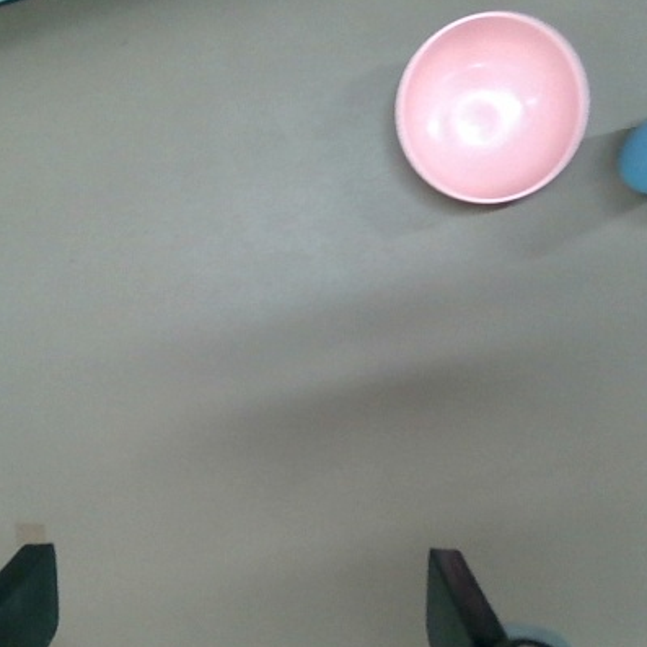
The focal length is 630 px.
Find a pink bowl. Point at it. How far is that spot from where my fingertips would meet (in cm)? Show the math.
Where the fingertips would meet: pixel (247, 561), depth ~ 16.4 cm
Pink bowl: pixel (491, 106), depth ~ 49.3 cm
Forward = object depth - fingertip depth = 49.3 - 16.4 = 32.9 cm
Right of the fingertips ~ 16.9 cm
Down from the fingertips ~ -23.6 cm
Distance = sqrt(forward**2 + right**2 + down**2) = sqrt(32.9**2 + 16.9**2 + (-23.6)**2) = 43.9 cm
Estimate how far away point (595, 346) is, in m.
0.522
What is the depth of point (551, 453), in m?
0.536
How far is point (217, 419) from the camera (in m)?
0.557
